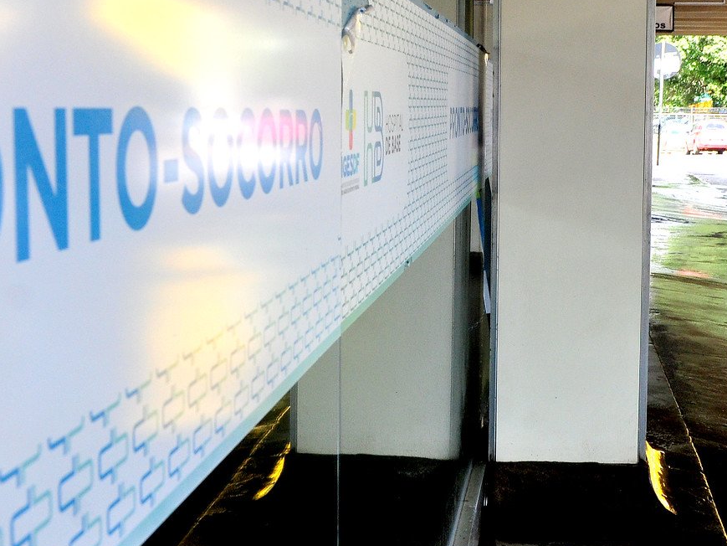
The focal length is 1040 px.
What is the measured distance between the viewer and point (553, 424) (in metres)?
4.34

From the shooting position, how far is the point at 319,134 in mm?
1431

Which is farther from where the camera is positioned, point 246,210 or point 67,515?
point 246,210

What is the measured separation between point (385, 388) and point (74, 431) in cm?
285

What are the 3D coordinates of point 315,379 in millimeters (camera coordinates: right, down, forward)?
(-74, 173, 1722)

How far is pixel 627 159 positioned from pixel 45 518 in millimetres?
3718

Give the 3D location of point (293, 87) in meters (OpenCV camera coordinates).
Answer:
(-0.08, -0.23, 1.27)

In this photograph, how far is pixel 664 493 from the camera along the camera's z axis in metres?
4.10

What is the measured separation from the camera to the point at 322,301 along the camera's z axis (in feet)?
4.96

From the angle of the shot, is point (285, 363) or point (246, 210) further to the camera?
point (285, 363)

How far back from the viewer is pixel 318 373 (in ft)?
5.65

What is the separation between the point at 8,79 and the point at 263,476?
964 mm

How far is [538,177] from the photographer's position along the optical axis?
4.21 m

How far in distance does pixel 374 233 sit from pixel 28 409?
1.33 m

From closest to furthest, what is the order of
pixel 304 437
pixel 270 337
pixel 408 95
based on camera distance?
pixel 270 337 < pixel 304 437 < pixel 408 95

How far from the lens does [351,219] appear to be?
5.66ft

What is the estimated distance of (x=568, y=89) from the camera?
13.5 ft

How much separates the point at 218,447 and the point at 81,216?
0.41m

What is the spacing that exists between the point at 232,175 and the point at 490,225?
11.0ft

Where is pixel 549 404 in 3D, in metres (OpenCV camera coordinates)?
(0.78, 0.55, 4.32)

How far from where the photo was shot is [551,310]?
168 inches

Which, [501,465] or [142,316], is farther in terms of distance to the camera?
[501,465]

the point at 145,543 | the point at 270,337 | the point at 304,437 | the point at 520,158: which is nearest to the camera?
the point at 145,543
